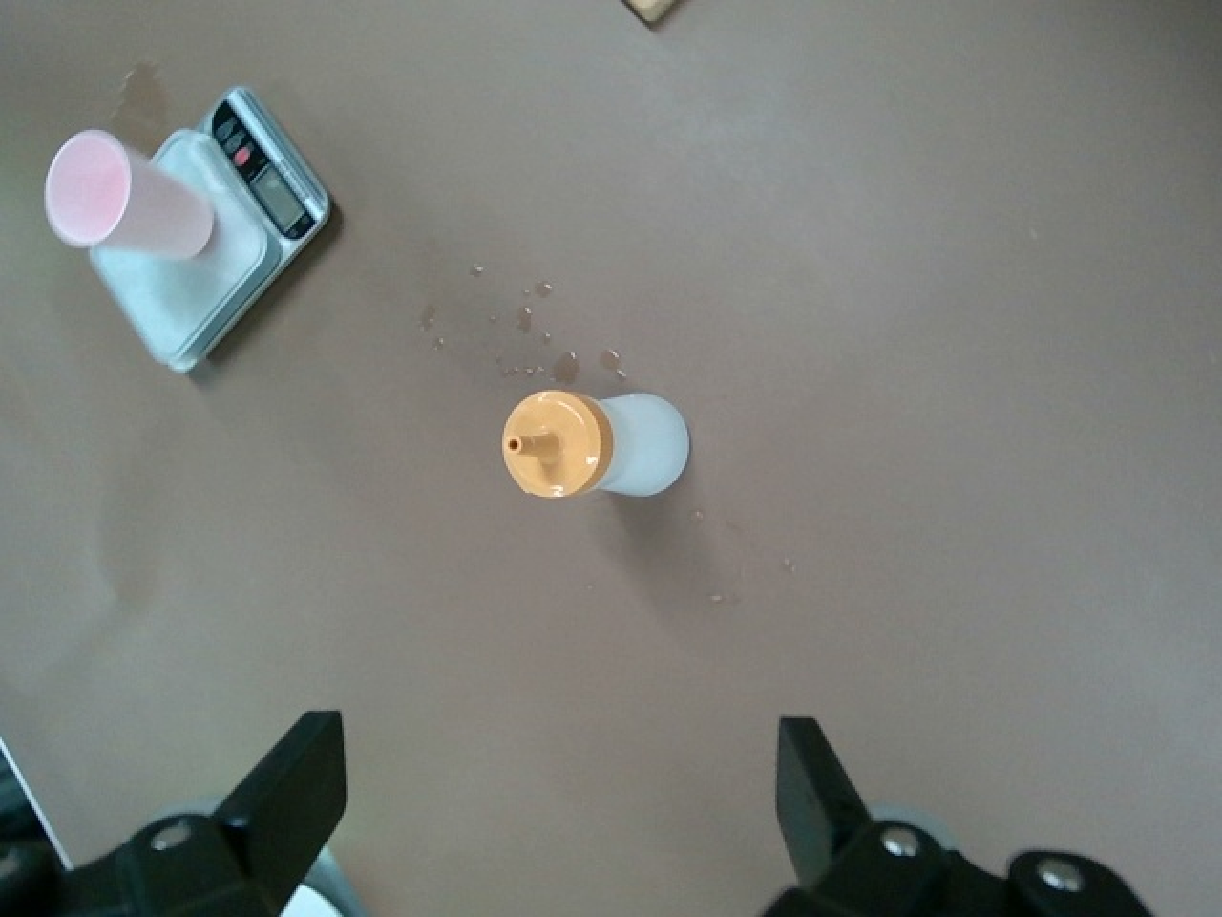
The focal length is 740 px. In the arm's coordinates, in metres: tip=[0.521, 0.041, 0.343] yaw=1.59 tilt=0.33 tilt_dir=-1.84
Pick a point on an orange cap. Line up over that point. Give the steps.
Orange cap: at (558, 434)
Where the gripper would land: (755, 537)
Offset right in the picture ≈ -0.076 m
Offset up in the picture ≈ 0.067 m
Picture right, in the arm's axes = (cos(yaw), sin(yaw)) = (cos(1.59), sin(1.59)) = (-0.019, 1.000)
Picture up, in the arm's axes = (-sin(yaw), cos(yaw)) = (-1.000, -0.019)
Move = offset right × picture right + offset up × picture up = -0.076 × (-0.019, 1.000) + 0.067 × (-1.000, -0.019) = (-0.066, -0.077) m
New position = tip + move = (0.521, 0.041) + (-0.066, -0.077) = (0.455, -0.036) m
Length of the move = √((-0.066)² + (-0.077)²) = 0.101 m
Lined up already (within 0.02 m)? 0.101 ≥ 0.02, so no
